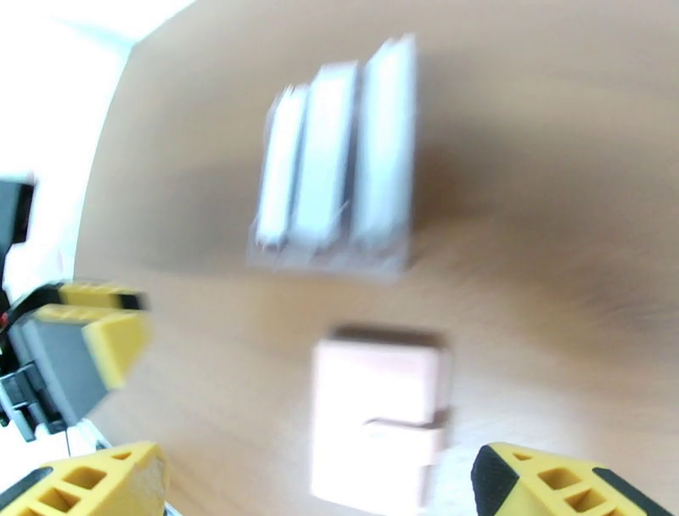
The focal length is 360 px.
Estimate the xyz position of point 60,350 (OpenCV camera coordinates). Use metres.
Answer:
(-0.133, 0.034, 0.131)

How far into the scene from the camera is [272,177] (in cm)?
18.6

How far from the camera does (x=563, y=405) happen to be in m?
0.154

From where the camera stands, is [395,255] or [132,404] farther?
[132,404]

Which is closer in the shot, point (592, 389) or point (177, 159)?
point (592, 389)

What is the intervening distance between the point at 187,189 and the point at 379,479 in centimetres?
30.1

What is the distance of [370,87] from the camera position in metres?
0.146

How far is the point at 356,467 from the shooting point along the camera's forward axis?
21.4cm

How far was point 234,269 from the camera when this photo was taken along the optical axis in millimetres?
277

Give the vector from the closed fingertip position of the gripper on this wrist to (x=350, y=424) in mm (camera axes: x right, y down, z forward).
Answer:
(9, 43, 127)

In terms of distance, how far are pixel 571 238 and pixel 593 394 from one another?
8.6cm

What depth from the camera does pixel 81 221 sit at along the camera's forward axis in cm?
49.1

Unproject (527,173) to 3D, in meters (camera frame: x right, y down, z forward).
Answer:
(0.108, -0.060, 0.171)

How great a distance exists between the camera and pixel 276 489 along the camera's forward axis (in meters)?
0.247

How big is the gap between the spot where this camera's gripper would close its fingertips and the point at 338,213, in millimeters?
105

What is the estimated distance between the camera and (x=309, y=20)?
258 millimetres

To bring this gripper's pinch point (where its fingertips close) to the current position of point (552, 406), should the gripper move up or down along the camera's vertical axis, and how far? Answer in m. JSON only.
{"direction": "down", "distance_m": 0.019}

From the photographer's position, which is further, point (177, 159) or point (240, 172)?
point (177, 159)

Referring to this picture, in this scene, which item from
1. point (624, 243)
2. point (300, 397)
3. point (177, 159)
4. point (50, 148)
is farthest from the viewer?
point (50, 148)

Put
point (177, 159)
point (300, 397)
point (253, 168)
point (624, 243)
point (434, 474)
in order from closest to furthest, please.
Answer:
point (624, 243)
point (434, 474)
point (300, 397)
point (253, 168)
point (177, 159)

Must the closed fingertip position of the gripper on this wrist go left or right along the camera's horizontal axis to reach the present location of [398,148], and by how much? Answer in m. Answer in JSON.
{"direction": "right", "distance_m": 0.023}

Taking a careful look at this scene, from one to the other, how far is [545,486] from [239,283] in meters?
0.250

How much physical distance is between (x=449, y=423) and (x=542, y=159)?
161 mm

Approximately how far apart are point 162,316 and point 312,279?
18.6cm

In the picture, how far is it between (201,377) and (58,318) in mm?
178

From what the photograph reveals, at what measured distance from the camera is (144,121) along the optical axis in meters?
0.391

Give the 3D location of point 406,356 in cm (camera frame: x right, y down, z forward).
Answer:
(4.2, 4.3, 20.3)
